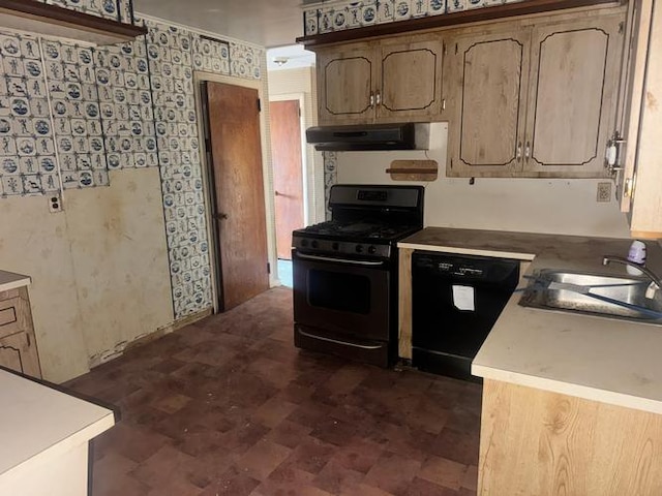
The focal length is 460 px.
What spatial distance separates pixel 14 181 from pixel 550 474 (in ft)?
9.70

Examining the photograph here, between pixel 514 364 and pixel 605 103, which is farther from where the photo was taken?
pixel 605 103

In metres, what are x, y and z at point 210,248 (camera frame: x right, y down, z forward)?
(-1.07, 0.00, 4.08)

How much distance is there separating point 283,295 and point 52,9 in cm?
308

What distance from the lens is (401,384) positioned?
287 cm

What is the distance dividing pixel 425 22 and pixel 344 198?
135cm

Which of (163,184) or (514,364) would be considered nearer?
(514,364)

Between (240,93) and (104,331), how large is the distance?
233 centimetres

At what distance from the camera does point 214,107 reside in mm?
3879

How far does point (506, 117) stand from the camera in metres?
2.73

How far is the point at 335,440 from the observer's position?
235 centimetres

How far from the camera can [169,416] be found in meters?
2.60

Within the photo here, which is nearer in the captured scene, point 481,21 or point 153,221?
point 481,21

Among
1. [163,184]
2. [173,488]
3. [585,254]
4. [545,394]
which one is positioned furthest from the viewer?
[163,184]

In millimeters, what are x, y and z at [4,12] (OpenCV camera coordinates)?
(-1506, -1086, 2113)

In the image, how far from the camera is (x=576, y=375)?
1187 millimetres

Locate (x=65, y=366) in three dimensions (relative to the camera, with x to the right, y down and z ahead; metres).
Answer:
(-1.73, 0.77, 2.98)

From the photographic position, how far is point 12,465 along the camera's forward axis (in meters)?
0.86

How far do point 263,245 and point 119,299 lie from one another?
5.29 feet

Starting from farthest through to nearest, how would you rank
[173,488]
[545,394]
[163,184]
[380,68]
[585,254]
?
[163,184], [380,68], [585,254], [173,488], [545,394]

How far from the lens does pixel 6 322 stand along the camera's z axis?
7.12 ft

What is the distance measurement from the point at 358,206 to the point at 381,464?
1.91 meters

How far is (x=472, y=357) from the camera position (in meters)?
2.84
